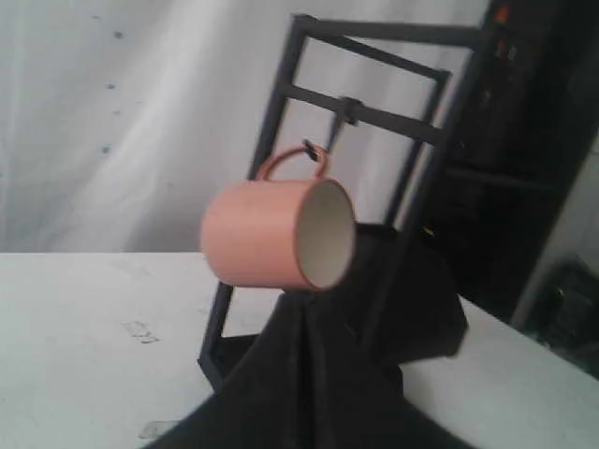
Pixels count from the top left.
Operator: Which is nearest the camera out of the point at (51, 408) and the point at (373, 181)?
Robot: The point at (51, 408).
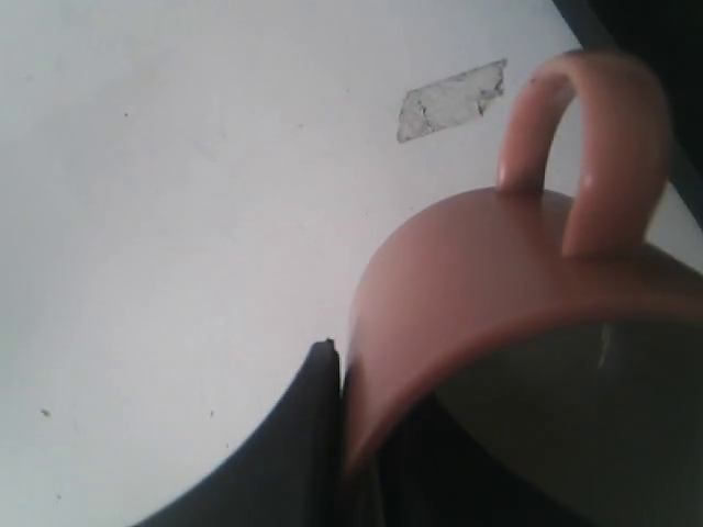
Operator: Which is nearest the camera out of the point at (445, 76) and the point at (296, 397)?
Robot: The point at (296, 397).
